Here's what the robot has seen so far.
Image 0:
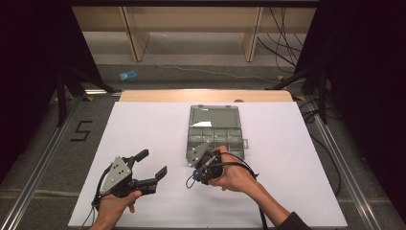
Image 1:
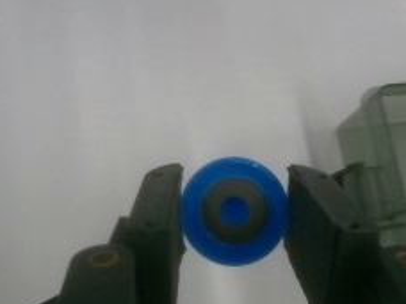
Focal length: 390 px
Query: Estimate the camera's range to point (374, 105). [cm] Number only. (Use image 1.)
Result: 14.5
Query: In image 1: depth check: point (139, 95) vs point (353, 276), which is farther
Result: point (139, 95)
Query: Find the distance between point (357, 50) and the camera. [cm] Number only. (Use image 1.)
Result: 19.6
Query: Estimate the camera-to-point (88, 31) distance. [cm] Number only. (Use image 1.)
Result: 18.4
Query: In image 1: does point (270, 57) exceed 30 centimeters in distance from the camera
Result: No.
